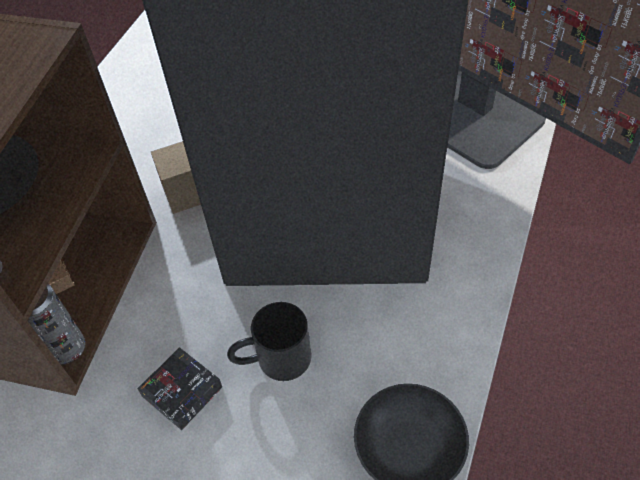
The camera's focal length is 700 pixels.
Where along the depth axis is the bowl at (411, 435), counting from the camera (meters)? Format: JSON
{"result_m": 0.865}
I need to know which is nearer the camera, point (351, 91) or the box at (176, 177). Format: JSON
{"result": "point (351, 91)"}
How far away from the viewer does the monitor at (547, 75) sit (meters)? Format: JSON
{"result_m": 1.014}
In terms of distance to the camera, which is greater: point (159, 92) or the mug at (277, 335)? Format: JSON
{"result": "point (159, 92)"}
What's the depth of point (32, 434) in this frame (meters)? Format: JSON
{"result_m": 0.893}
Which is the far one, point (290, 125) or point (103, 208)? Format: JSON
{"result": "point (103, 208)"}
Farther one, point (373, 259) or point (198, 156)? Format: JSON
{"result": "point (373, 259)"}
